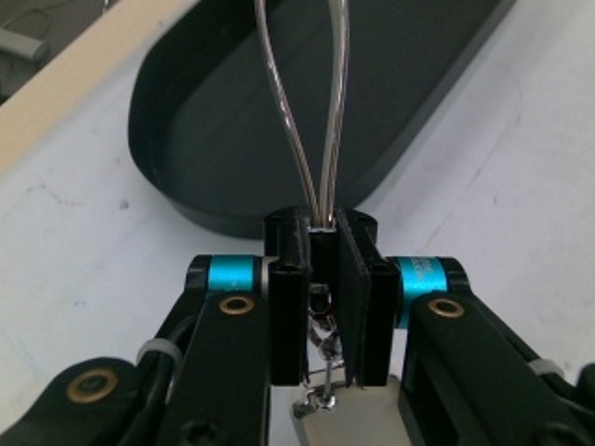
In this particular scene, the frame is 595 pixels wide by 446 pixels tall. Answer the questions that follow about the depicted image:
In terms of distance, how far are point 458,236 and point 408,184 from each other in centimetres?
3.6

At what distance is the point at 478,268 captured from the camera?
18.8cm

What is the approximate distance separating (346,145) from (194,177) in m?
0.087

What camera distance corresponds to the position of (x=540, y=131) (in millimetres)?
214

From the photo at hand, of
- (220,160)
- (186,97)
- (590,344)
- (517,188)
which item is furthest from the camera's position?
(186,97)

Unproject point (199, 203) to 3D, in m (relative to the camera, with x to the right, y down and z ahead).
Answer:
(-0.054, -0.011, 0.220)

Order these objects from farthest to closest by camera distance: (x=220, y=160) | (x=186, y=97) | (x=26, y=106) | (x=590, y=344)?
1. (x=26, y=106)
2. (x=186, y=97)
3. (x=220, y=160)
4. (x=590, y=344)

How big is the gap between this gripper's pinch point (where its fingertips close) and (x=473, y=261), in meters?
0.109

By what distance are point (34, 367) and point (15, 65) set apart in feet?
4.982

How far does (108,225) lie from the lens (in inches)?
8.82

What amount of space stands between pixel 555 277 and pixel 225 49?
23.0cm

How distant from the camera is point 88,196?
0.770 ft

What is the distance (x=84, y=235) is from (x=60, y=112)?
125 millimetres

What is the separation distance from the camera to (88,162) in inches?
9.66

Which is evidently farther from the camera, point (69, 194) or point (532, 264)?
point (69, 194)

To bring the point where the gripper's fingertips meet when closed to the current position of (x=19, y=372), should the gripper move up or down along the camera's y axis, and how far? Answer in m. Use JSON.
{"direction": "down", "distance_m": 0.068}

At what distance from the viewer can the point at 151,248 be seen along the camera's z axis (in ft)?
0.703

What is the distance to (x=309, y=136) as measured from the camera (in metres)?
0.229

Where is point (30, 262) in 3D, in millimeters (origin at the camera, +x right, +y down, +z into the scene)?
(-151, 23, 220)

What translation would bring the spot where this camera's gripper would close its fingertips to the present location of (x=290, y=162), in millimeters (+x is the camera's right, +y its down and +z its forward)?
(-8, -41, 109)

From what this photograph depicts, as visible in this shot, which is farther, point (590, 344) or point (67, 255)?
point (67, 255)

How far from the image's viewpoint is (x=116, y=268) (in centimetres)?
21.2

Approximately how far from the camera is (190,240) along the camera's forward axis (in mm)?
213

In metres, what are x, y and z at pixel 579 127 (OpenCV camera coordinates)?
(0.144, -0.049, 0.212)

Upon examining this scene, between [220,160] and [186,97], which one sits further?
[186,97]

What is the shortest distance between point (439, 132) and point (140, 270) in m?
0.176

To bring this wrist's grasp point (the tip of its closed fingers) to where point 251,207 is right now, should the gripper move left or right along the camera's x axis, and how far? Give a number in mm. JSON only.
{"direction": "left", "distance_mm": 28}
